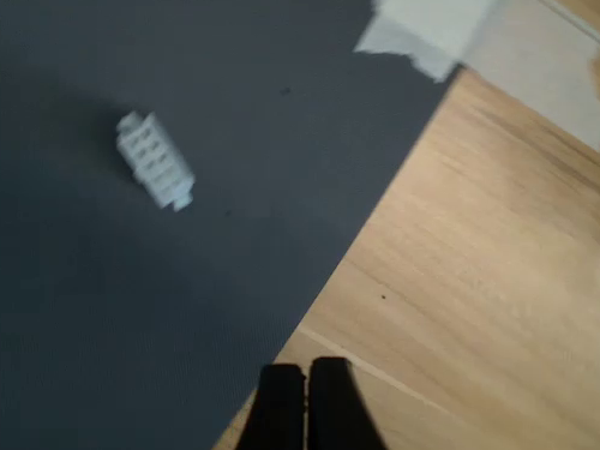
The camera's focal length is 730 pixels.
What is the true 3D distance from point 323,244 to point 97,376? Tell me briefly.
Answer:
roughly 3.4 in
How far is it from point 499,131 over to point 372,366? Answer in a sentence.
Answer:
It comes to 3.6 in.
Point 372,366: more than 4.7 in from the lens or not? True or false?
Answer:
true
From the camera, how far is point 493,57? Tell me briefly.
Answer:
Roughly 9.5 in.
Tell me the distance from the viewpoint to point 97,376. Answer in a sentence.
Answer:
The camera is 9.4 in from point 97,376.
